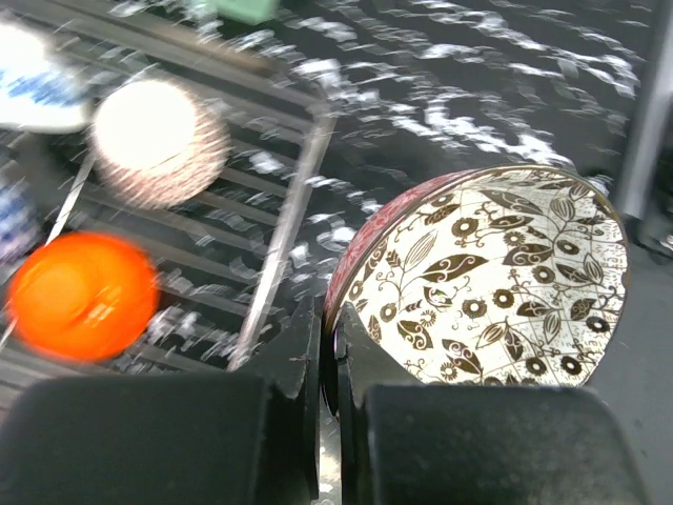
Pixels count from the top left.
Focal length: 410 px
[request] Distance of point x=406, y=281 from the lens (m)? No need to be exact.
[reply] 0.18
[request] Distance of point x=86, y=135 from the lens (m)? No need to be exact.
[reply] 0.41
[request] Distance of point x=136, y=317 from the lens (m)? No need to be exact.
[reply] 0.34
[request] Distance of point x=43, y=75 from the lens (m)? No need to be exact.
[reply] 0.31
[request] Distance of point x=220, y=265 from the lens (m)? No need to be exact.
[reply] 0.41
[request] Distance of point x=342, y=237 from the lens (m)? No need to be exact.
[reply] 0.42
[request] Estimate how far from the lens point x=523, y=312 is. (Unit: m) No need to be exact.
[reply] 0.18
